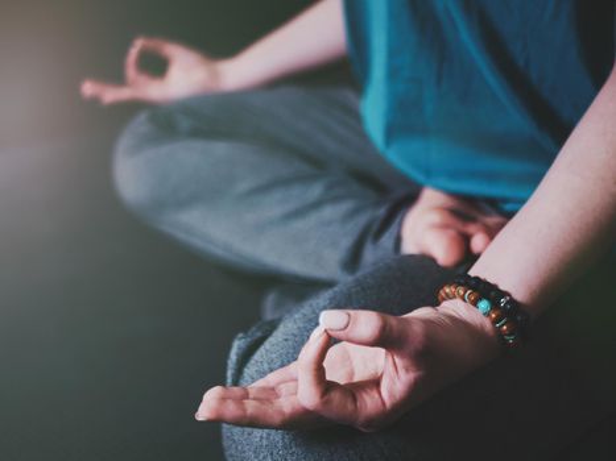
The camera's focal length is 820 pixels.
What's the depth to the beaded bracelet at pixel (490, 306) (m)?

About 0.51 meters.

